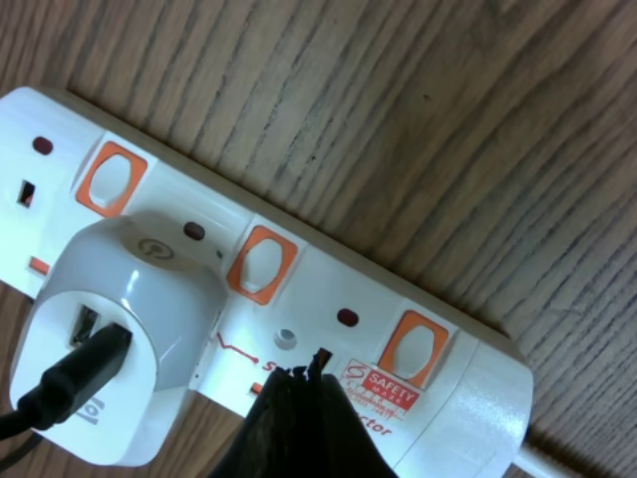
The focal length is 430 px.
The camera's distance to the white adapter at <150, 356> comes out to 10.4 cm.
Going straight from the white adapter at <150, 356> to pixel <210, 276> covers 2.4 cm.
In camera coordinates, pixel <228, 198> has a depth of 13.4 cm.
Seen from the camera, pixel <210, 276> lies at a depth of 11.4 cm.
